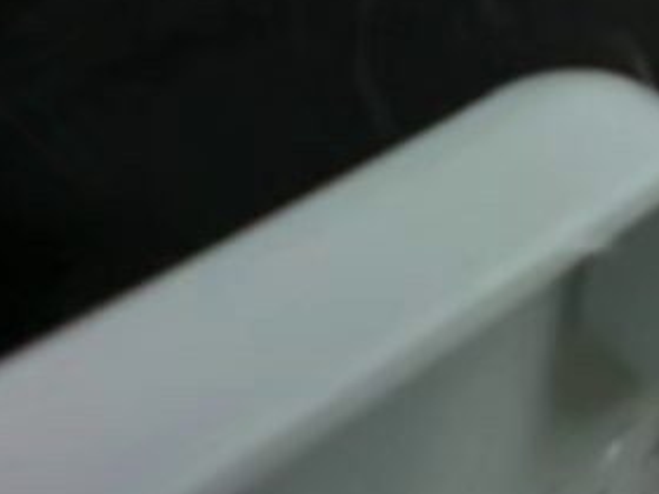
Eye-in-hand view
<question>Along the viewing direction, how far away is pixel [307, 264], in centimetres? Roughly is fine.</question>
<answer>7 cm</answer>
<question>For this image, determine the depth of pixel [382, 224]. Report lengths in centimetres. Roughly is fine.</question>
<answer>7 cm</answer>
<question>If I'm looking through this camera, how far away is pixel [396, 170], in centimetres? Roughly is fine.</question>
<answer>7 cm</answer>
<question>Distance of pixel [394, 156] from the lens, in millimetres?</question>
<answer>74 mm</answer>
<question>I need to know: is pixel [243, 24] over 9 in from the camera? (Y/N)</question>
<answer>N</answer>
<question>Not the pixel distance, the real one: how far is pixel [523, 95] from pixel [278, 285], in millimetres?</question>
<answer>19 mm</answer>
